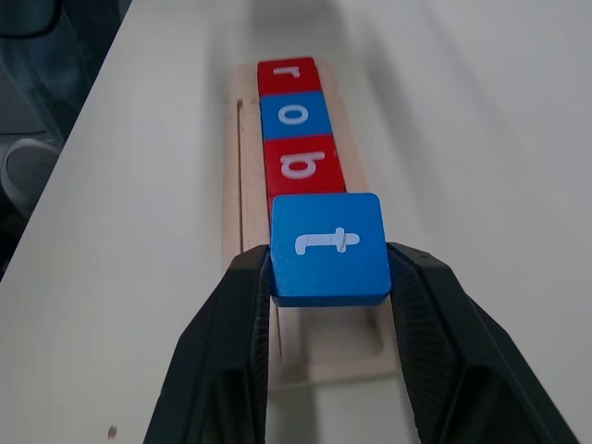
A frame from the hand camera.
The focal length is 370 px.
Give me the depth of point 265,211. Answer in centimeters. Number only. 15.2
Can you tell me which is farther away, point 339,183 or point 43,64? point 43,64
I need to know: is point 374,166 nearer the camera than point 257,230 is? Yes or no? No
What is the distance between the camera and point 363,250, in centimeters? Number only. 9.4
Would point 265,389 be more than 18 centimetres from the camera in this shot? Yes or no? No
